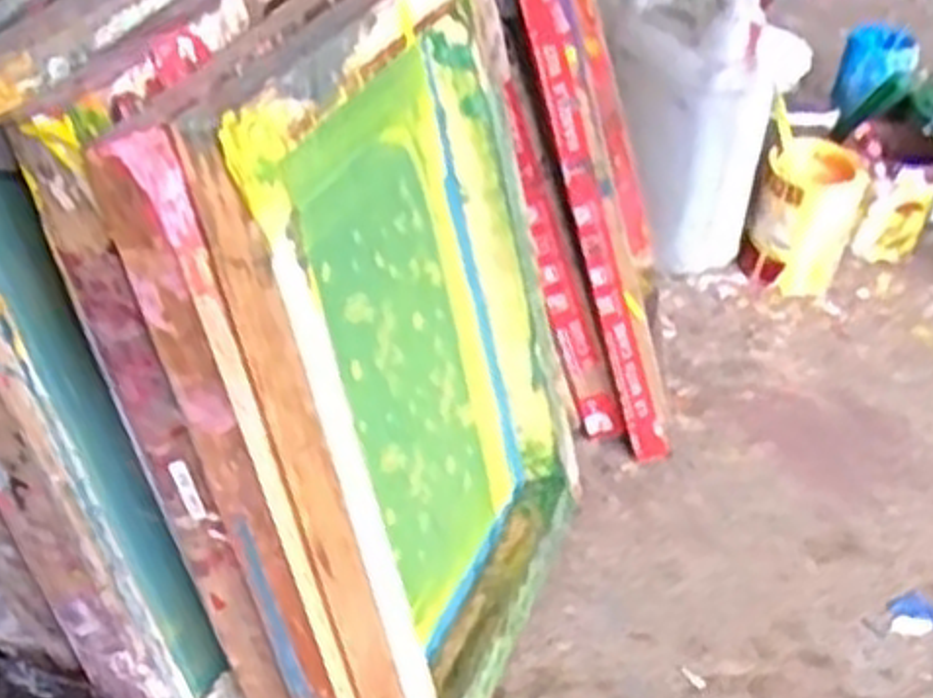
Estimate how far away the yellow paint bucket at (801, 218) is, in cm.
140.2
